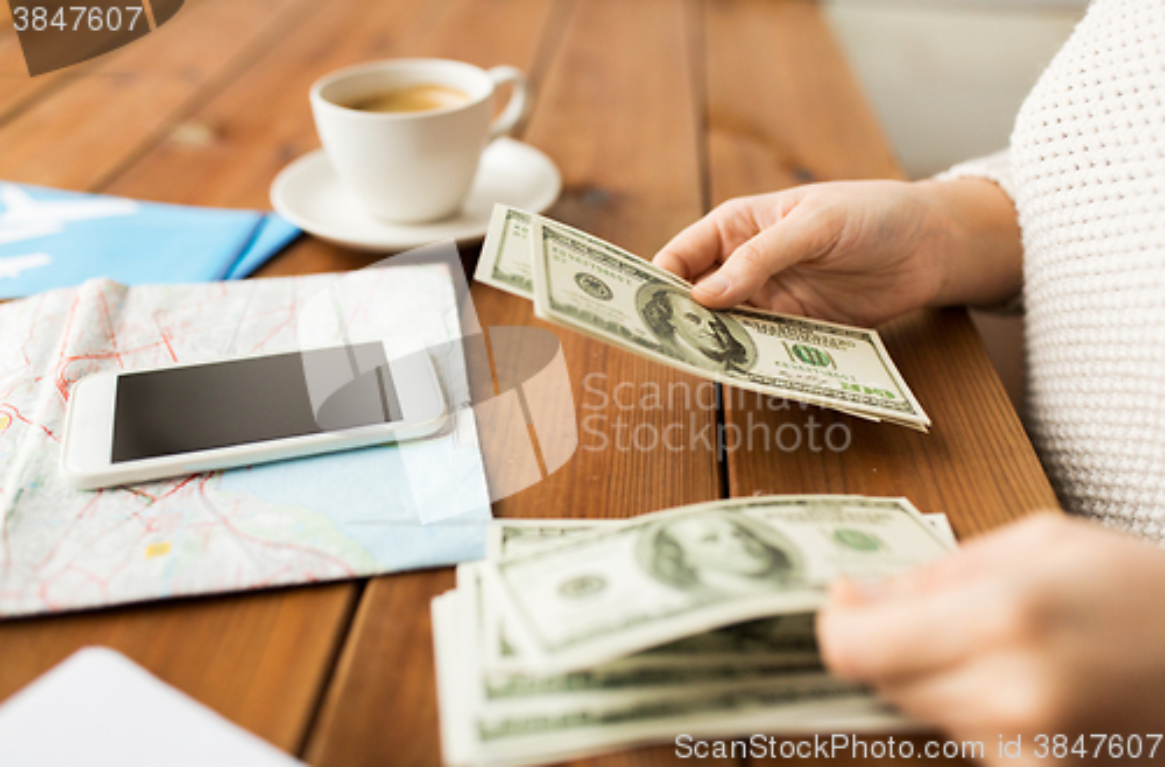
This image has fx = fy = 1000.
In this image, the depth of the us dollar bill located at x=697, y=572 is roughly 31.3cm.
Looking through the camera, the white coffee cup located at x=413, y=138 is about 49.5cm away.
The distance of the white coffee cup located at x=413, y=138 from the white saucer located at x=364, y=231 is about 5.9cm.
